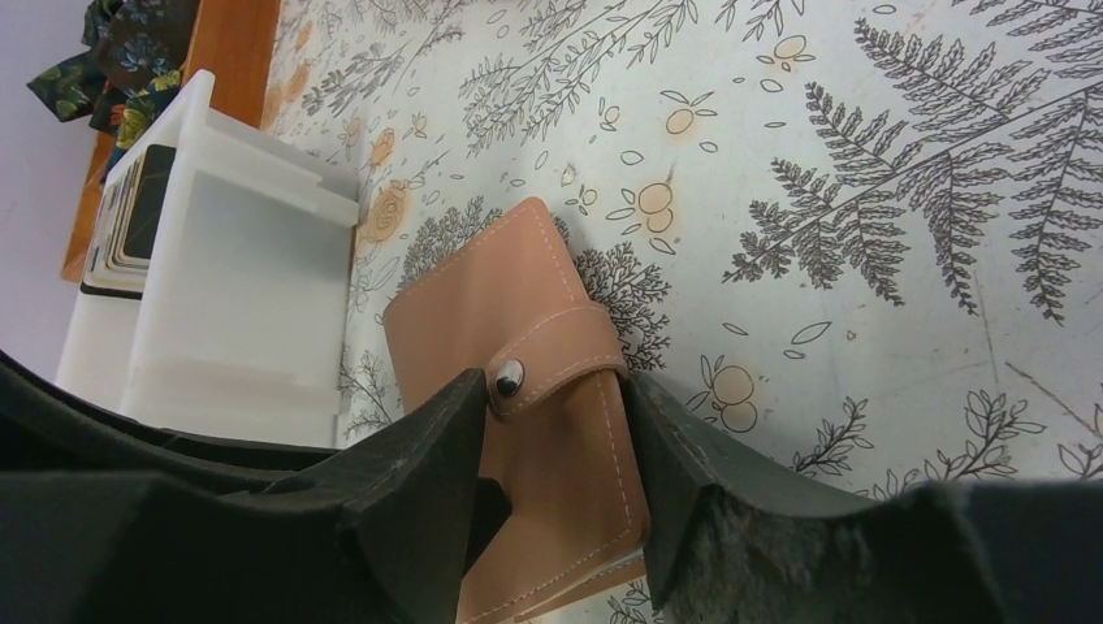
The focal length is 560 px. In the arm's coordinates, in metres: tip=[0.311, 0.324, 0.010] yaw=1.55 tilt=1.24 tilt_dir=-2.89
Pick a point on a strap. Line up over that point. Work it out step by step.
Strap: pixel (569, 347)
Going straight down, the gripper lands at: (553, 387)
Gap right in the picture ≈ 0.013 m
Gap up in the picture ≈ 0.007 m
Picture right, in the arm's axes = (cos(yaw), sin(yaw)) = (cos(1.55), sin(1.55)) = (0.021, 1.000)
Picture up, in the arm's axes = (-sin(yaw), cos(yaw)) = (-1.000, 0.021)
Move = gap right × picture right + gap up × picture up = 0.013 × (0.021, 1.000) + 0.007 × (-1.000, 0.021) = (-0.007, 0.013) m
Target = tip + move = (0.311, 0.324) + (-0.007, 0.013) = (0.304, 0.337) m
Distance to move = √((-0.007)² + 0.013²) = 0.015 m
Already lined up (within 0.02 m)? 0.015 < 0.02, so yes
